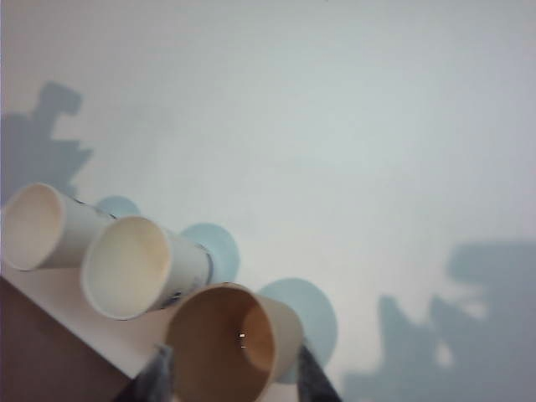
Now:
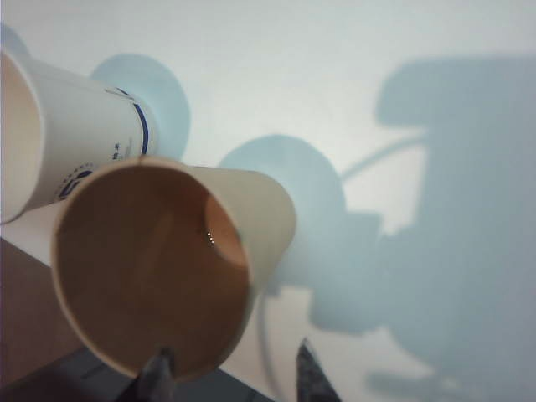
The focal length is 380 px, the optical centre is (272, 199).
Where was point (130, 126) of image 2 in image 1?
[204, 266]
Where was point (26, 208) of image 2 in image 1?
[147, 311]
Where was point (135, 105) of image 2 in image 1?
[207, 254]
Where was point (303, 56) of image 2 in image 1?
[313, 231]
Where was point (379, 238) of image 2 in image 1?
[363, 354]
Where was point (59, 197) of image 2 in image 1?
[161, 306]
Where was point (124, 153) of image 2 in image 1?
[198, 283]
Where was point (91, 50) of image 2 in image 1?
[182, 218]
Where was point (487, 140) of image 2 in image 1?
[427, 290]
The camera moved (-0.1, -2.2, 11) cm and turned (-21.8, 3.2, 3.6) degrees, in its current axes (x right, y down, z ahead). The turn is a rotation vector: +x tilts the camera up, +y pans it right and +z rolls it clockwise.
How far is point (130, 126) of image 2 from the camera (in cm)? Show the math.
Same point in image 1: (204, 266)
Lens distortion: small
Without the rotation = (204, 266) rotated by (21.8, -3.2, -3.6) degrees = (181, 125)
Disparity in x = 181 - 130 = 51 px
Pixels from centre = 181 - 272 = -91 px
Depth = (focal length × move right - pixels from centre × move ahead) / disparity = (380 × (-0.1) - (-91) × 11) / 51 = (-38 - (-1001)) / 51 = 963 / 51 = 18.9 cm
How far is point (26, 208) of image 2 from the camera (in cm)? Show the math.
Same point in image 1: (147, 311)
Lens distortion: small
Without the rotation = (147, 311) rotated by (21.8, -3.2, -3.6) degrees = (131, 172)
Disparity in x = 131 - 26 = 105 px
Pixels from centre = 131 - 272 = -141 px
Depth = (focal length × move right - pixels from centre × move ahead) / disparity = (380 × (-0.1) - (-141) × 11) / 105 = (-38 - (-1551)) / 105 = 1513 / 105 = 14.4 cm
